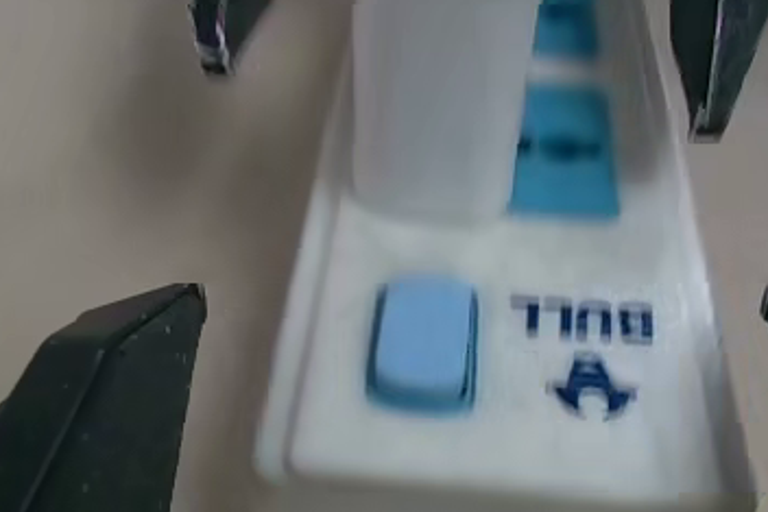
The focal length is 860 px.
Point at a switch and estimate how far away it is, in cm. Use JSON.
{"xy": [422, 343], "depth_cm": 9.9}
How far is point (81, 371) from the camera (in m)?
0.073
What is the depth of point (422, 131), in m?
0.107
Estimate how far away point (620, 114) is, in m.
0.132
